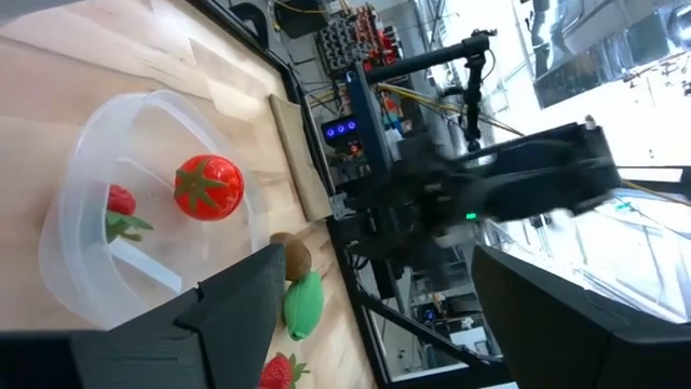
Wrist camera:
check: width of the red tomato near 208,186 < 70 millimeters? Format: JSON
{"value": true}
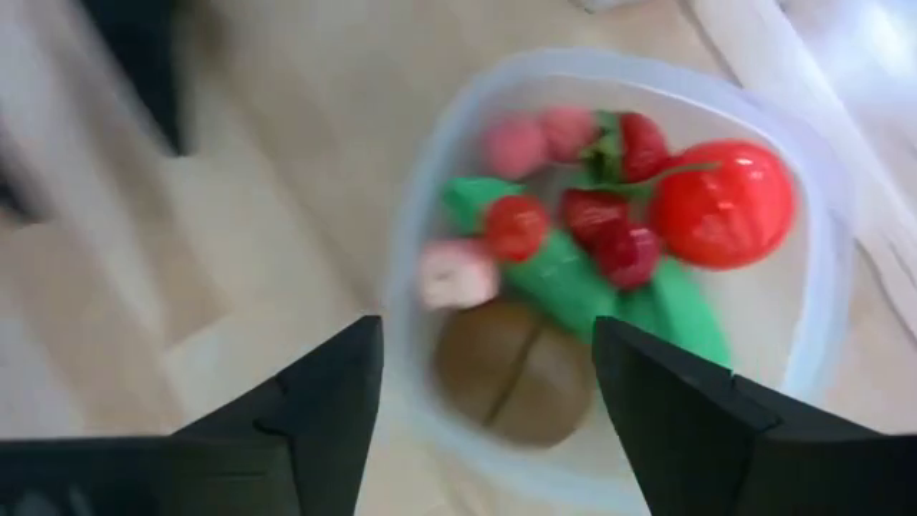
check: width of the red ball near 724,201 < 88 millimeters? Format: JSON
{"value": true}
